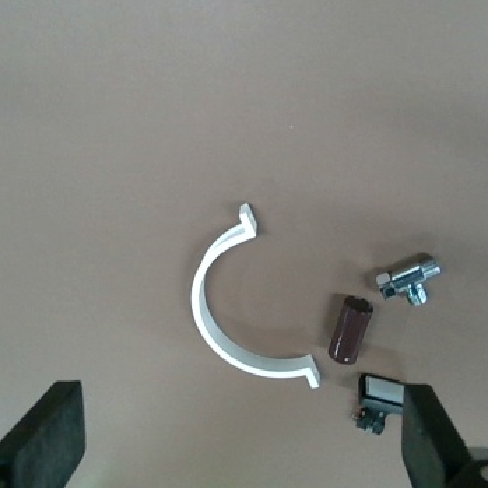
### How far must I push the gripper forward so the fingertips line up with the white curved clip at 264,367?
37.5 cm more.

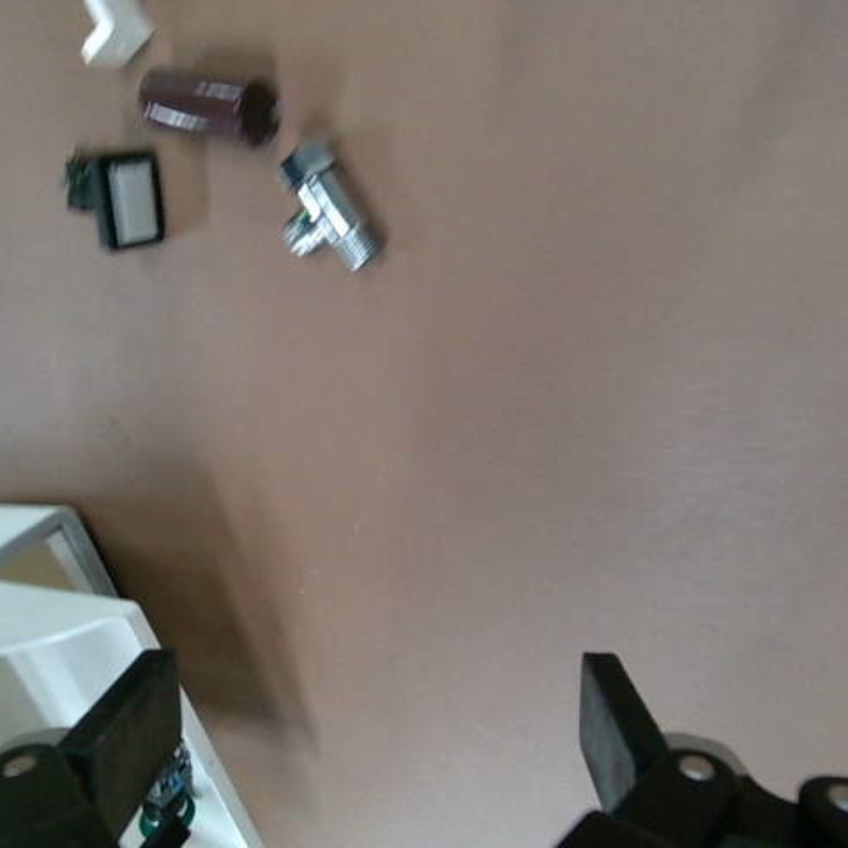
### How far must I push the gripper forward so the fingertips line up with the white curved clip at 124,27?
18.3 cm more.

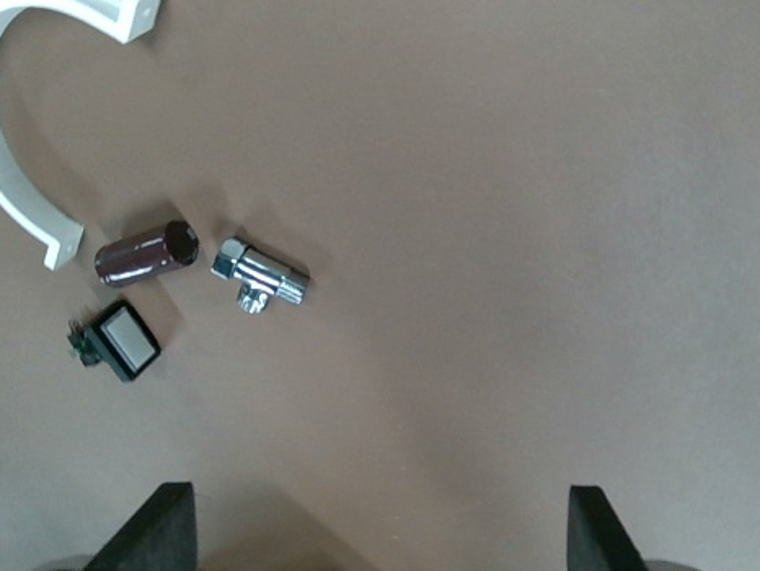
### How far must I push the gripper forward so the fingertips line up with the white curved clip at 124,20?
17.1 cm more.

